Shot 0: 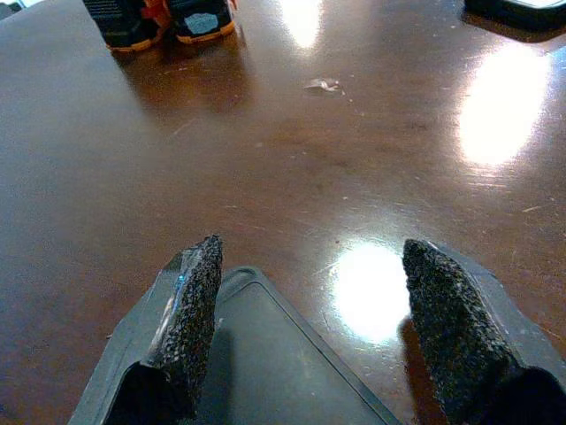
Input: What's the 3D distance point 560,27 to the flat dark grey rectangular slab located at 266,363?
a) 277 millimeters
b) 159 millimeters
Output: a) 277 millimeters
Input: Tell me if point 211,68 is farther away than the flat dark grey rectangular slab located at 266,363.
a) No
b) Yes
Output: b) Yes
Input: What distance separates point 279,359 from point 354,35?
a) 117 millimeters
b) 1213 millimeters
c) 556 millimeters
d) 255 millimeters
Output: d) 255 millimeters
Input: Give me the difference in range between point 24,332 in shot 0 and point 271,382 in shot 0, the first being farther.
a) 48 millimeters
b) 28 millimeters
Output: b) 28 millimeters
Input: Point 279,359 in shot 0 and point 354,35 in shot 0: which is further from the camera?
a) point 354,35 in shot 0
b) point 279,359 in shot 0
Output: a) point 354,35 in shot 0
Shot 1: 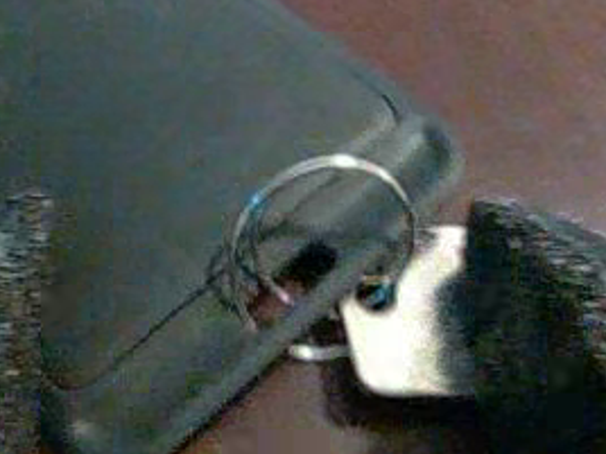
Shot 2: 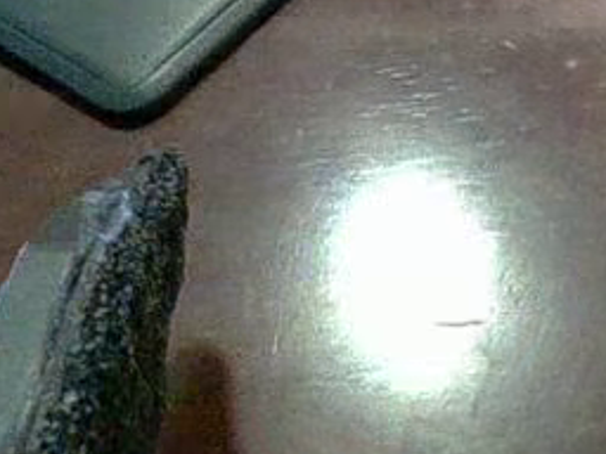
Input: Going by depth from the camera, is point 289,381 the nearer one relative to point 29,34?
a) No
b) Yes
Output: b) Yes
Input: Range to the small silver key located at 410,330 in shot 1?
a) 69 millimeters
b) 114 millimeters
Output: b) 114 millimeters
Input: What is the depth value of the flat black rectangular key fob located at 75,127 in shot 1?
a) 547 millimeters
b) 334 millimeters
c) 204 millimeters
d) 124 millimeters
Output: d) 124 millimeters
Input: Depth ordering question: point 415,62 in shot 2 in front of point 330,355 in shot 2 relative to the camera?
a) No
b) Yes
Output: a) No
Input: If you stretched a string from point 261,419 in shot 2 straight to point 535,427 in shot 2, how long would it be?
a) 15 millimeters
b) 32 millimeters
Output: b) 32 millimeters
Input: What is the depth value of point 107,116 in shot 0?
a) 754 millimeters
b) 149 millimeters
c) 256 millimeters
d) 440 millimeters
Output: c) 256 millimeters
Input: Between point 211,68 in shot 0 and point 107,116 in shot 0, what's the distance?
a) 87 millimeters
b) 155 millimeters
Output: a) 87 millimeters
